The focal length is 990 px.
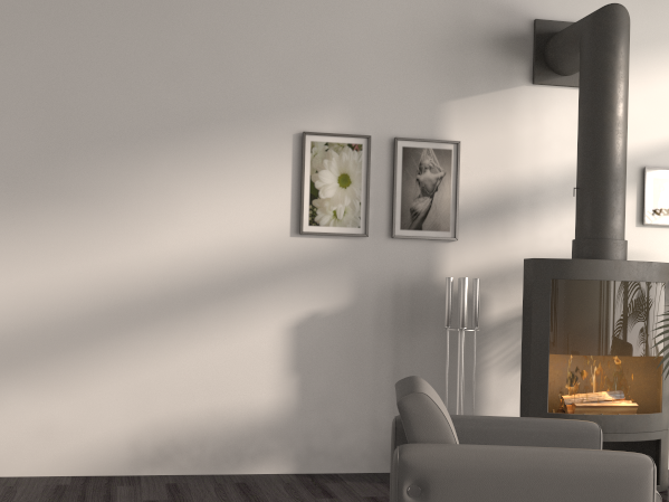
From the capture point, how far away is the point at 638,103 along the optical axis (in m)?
6.05

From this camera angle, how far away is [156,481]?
5211mm

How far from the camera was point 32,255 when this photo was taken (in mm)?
5283

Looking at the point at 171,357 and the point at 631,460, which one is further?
the point at 171,357

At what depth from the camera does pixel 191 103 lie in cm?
549

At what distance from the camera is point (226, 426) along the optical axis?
5467mm

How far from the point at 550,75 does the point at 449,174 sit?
87 cm

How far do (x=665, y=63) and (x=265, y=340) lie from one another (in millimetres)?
2973

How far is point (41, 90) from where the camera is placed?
5321 mm

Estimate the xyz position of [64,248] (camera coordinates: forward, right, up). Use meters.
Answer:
(5.32, -1.45, 0.01)

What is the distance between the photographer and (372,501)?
16.0ft

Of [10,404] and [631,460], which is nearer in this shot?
[631,460]

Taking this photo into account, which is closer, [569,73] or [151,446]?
[151,446]

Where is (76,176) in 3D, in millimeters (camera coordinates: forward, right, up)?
(5342, -1390, 402)

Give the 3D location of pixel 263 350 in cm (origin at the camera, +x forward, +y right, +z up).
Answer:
(552, -40, -56)

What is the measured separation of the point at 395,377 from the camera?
5677 millimetres

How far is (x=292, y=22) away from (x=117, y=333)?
78.2 inches

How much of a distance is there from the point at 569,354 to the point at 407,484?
8.66 feet

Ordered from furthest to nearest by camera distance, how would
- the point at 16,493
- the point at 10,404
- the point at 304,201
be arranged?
the point at 304,201, the point at 10,404, the point at 16,493

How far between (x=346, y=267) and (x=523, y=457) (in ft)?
8.57

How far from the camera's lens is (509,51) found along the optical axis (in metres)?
5.89

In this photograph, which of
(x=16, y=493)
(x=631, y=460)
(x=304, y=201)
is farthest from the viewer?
(x=304, y=201)

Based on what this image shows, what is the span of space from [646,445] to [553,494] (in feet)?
8.64
